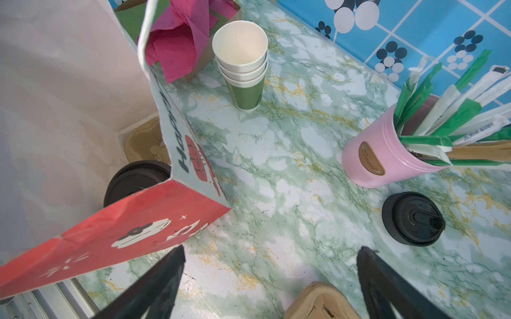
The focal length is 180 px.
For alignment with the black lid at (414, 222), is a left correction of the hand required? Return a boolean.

false

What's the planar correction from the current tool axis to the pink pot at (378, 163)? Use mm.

You'd move 174mm right and 46mm down.

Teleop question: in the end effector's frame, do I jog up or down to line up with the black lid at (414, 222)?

The gripper should go down.

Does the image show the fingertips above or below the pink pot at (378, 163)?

In the image, the fingertips are below the pink pot at (378, 163).

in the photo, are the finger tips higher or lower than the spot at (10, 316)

In the photo, the finger tips appear higher than the spot at (10, 316).

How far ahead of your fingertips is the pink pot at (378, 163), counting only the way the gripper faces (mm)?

Roughly 183mm.

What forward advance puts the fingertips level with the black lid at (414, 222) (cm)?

17.2cm along the approach axis.

